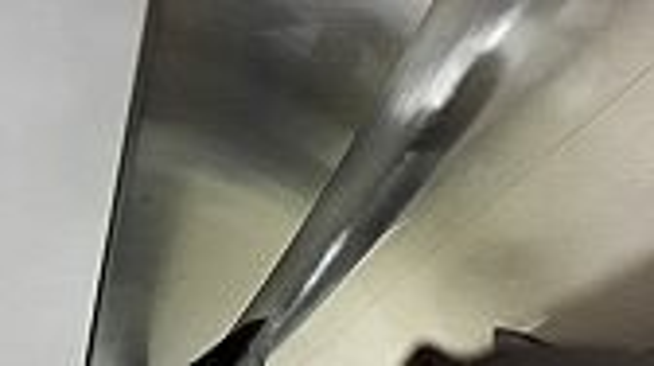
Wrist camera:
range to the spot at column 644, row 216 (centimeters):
67
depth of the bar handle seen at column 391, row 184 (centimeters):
19
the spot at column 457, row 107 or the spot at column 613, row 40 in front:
spot at column 457, row 107
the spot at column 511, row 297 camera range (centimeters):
82
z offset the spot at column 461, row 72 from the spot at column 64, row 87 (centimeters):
3
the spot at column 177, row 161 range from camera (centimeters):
19
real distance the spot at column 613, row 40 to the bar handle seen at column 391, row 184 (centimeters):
69
